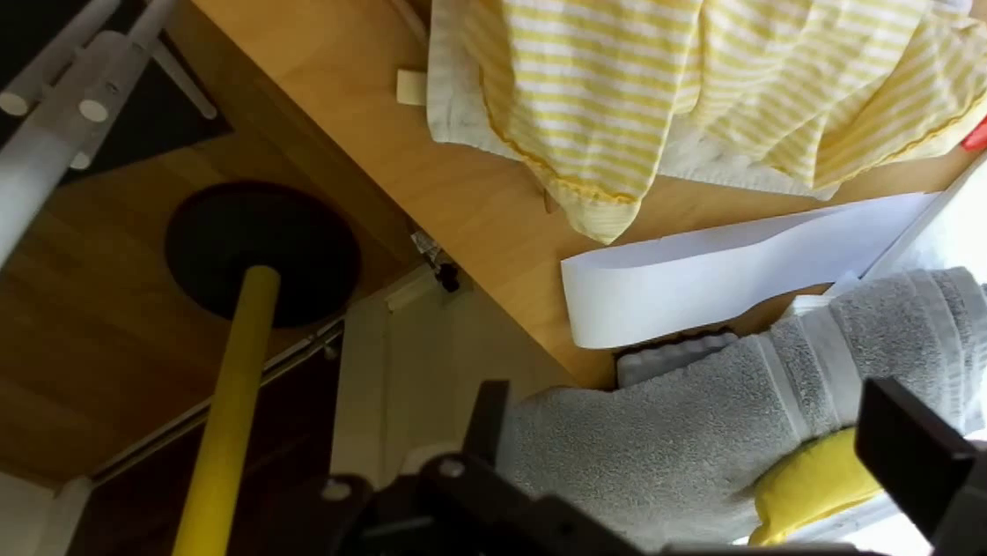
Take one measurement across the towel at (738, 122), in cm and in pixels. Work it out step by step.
Actual span ~ 31.9 cm
Opposite edges: (429, 122), (986, 122)
Span in the image = 986 - 429 = 557 px
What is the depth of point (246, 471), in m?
1.34
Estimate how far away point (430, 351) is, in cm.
125.4
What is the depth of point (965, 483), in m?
0.10
